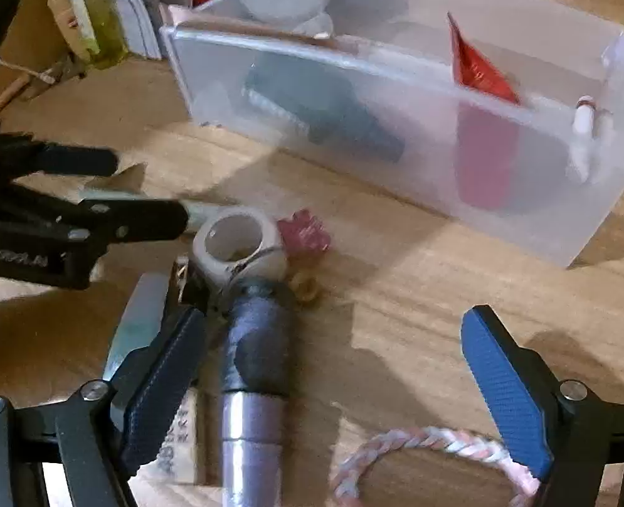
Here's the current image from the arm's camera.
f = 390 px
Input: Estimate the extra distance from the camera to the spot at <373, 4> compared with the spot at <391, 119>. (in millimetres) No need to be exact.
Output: roughly 109mm
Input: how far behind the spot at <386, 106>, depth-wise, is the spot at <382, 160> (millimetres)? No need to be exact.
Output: roughly 30mm
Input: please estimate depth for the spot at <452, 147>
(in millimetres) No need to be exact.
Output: roughly 148mm
